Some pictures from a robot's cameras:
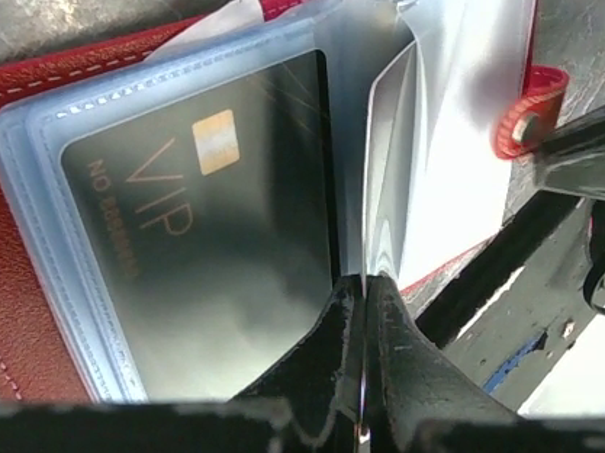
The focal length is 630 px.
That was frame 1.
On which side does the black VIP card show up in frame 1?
left

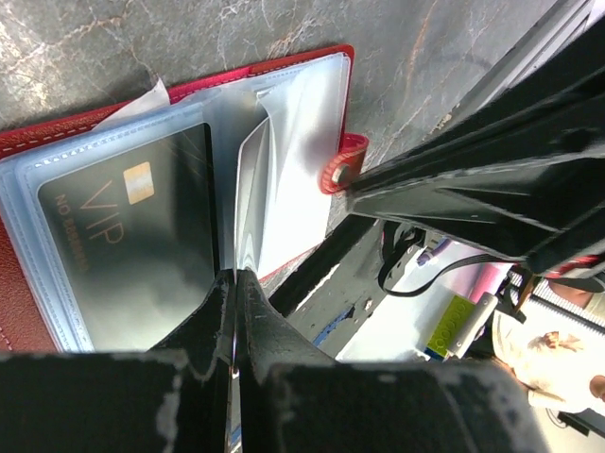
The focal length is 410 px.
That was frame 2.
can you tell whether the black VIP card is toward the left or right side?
left

